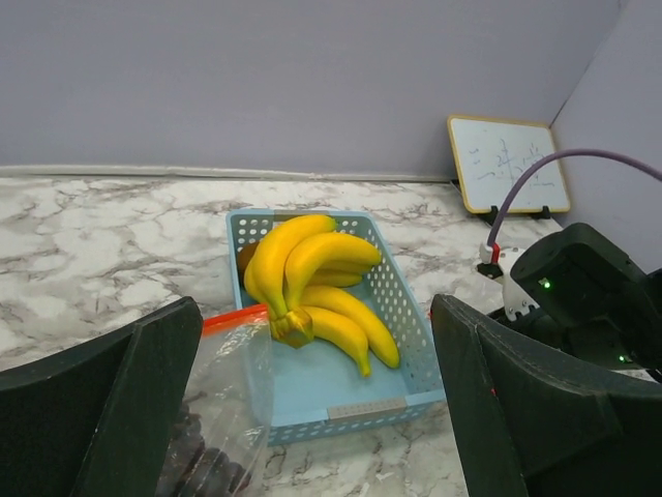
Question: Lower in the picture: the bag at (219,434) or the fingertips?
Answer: the bag at (219,434)

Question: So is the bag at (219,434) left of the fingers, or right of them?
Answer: left

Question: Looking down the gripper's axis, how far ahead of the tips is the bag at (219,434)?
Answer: 0.011 meters

